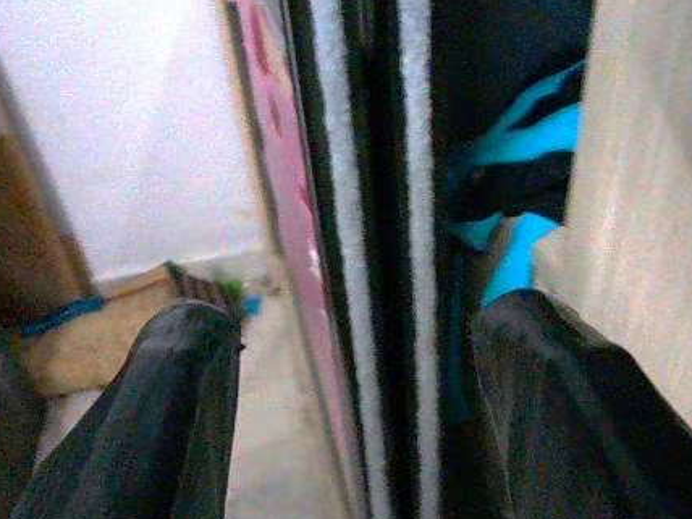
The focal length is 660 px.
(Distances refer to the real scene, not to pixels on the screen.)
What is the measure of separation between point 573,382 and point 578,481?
0.011 metres

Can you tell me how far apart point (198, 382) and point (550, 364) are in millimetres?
41

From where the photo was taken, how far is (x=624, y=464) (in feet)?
0.210

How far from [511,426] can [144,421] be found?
5.1 centimetres

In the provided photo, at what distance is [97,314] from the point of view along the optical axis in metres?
1.117

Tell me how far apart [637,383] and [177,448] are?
1.96 inches

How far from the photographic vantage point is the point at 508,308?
0.317 ft

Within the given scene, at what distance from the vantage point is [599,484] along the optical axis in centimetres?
6.6

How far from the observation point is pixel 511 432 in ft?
0.301

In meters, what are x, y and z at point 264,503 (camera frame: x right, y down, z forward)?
(-0.112, 0.333, 0.880)

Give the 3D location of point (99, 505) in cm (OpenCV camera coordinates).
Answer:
(-2.2, 2.2, 5.8)

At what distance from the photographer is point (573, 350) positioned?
0.077 meters

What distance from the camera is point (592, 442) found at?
0.067 m

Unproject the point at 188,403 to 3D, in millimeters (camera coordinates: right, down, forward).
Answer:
(-17, 16, 70)

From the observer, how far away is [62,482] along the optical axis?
0.062m

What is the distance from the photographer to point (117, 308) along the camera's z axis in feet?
3.694
